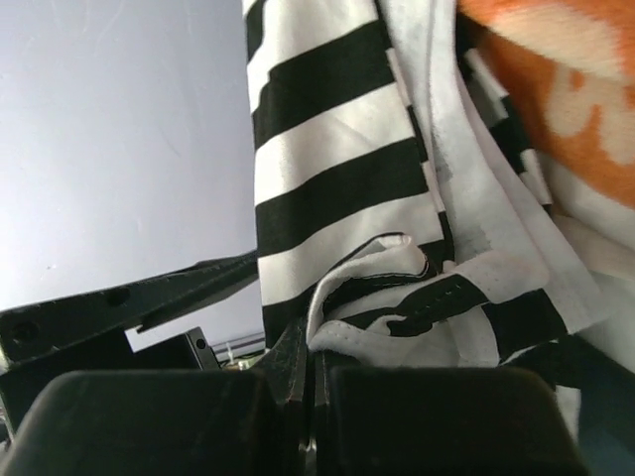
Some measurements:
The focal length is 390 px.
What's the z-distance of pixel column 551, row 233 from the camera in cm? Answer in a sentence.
It's about 13 centimetres away.
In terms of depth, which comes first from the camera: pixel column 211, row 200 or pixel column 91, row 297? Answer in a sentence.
Pixel column 91, row 297 is in front.
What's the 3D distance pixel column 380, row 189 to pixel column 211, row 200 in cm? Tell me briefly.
Roughly 47 centimetres.
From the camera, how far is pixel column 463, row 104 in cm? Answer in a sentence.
It's 14 centimetres away.
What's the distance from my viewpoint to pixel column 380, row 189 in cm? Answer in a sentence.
Its depth is about 15 centimetres.
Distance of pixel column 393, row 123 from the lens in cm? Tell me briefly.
15 centimetres from the camera.
